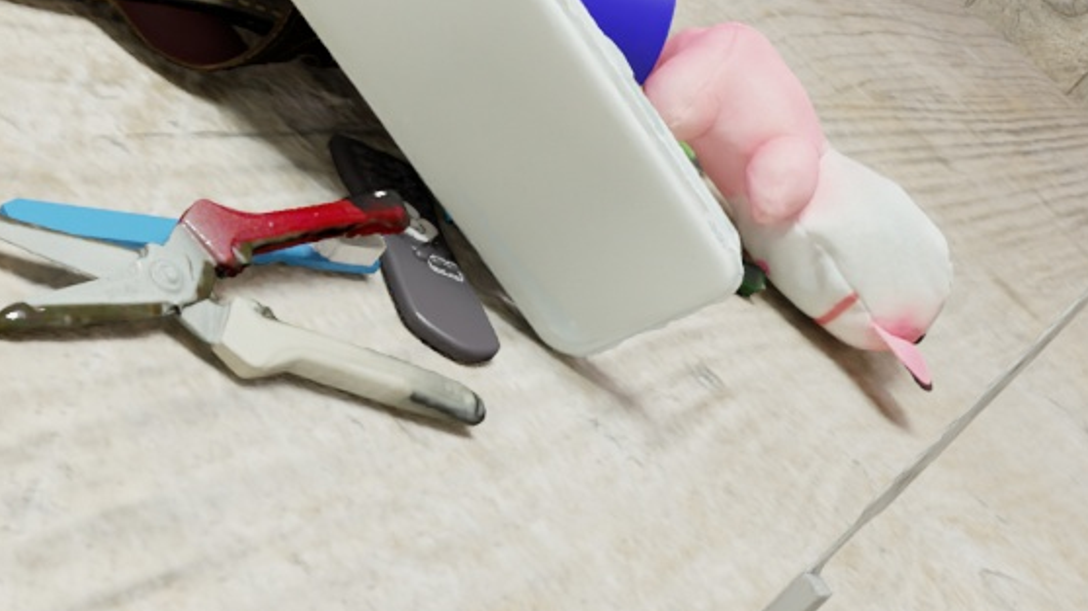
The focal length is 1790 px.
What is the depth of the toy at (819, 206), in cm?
94.1
